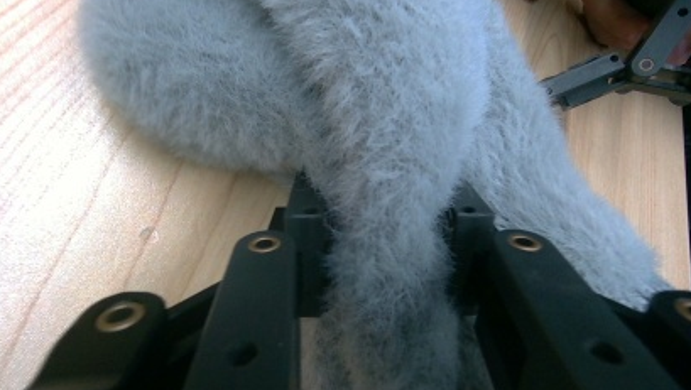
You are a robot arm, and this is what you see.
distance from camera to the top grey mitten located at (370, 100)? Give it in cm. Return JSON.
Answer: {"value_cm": 8.5}
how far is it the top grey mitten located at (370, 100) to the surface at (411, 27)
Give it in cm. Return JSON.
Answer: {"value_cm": 2.0}
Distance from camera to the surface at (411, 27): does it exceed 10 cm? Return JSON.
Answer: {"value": false}
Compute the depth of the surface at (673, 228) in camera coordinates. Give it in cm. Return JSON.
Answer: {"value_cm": 20.3}
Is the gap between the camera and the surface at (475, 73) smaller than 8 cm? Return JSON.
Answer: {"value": false}
